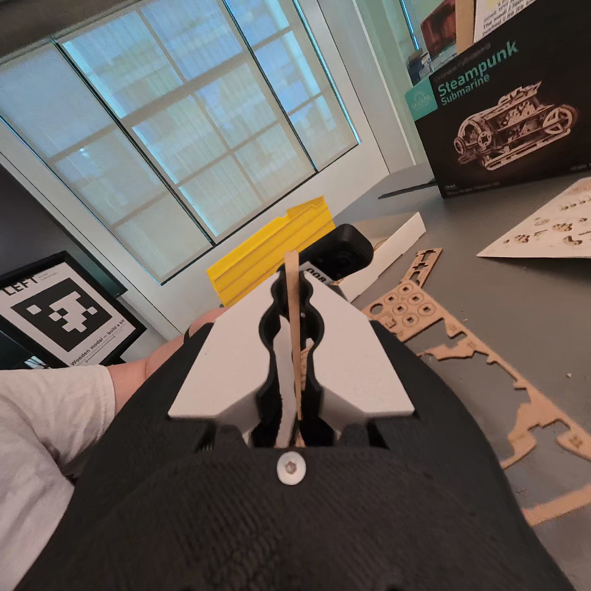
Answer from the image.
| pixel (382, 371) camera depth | 3.0 inches |
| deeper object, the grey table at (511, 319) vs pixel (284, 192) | pixel (284, 192) |
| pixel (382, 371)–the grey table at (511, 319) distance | 7.0 inches |
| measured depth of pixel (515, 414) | 5.6 inches |
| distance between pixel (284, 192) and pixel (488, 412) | 122.2 inches |
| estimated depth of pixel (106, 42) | 85.7 inches |
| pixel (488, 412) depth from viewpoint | 5.9 inches |
